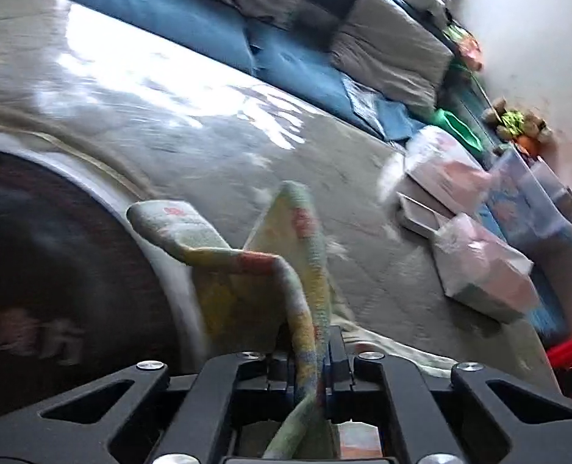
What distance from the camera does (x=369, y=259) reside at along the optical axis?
1.317ft

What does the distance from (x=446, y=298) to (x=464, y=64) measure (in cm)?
206.5

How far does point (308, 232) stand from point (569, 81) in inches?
86.39

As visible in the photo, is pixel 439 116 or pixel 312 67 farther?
pixel 439 116

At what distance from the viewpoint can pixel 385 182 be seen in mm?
528

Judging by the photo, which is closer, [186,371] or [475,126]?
[186,371]

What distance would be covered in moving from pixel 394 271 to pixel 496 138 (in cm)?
174.7

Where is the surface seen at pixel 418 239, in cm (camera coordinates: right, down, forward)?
(14.6, 0.9, 48.8)

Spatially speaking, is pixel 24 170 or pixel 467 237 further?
pixel 467 237

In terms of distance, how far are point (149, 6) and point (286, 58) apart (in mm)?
534

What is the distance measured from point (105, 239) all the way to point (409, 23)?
194.2cm

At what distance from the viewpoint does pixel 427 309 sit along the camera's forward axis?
1.337ft

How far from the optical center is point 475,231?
1.463 ft

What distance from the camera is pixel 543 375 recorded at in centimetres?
47.4

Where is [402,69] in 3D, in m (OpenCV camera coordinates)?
(0.518, -0.736, 1.909)

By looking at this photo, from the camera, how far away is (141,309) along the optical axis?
243 millimetres

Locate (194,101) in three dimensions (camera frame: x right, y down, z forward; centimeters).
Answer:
(-8.4, -11.8, 39.6)

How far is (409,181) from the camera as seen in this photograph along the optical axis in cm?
57.1

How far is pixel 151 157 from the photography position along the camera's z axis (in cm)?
31.8

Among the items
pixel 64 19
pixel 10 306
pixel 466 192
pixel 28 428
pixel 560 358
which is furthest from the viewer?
pixel 560 358

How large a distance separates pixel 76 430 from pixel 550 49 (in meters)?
2.460

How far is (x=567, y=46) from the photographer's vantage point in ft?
5.876

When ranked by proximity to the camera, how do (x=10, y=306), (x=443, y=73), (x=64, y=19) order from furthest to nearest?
1. (x=443, y=73)
2. (x=64, y=19)
3. (x=10, y=306)
